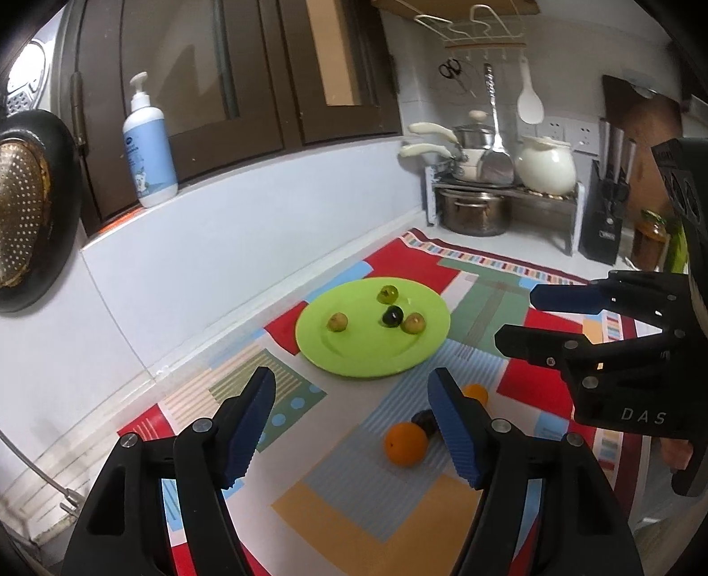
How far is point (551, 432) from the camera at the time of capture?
198mm

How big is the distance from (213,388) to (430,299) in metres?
0.341

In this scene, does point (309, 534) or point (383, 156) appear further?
point (383, 156)

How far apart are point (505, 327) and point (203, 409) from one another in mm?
348

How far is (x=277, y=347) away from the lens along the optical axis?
38.6cm

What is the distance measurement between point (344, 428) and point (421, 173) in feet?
2.100

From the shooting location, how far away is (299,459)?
0.233 m

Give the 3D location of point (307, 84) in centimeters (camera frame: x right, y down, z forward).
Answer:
(-8.9, -40.0, 42.5)

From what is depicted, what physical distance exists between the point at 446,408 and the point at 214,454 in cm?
7.8

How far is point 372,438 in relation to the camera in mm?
245

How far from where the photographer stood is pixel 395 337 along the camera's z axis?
0.364m

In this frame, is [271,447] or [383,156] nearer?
[271,447]

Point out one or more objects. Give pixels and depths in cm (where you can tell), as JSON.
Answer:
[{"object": "green plate", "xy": [355, 351], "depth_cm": 35.3}, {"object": "knife block", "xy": [608, 216]}, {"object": "white kettle", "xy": [545, 169], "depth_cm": 44.1}, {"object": "dark plum", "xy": [393, 316], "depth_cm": 37.2}]

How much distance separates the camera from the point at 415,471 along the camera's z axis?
206 millimetres

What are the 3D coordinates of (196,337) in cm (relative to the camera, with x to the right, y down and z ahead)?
(-22.6, 6.9, 34.3)

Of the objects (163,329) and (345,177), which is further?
(345,177)

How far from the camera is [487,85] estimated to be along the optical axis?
481 mm

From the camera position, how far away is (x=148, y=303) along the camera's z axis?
10.99 inches
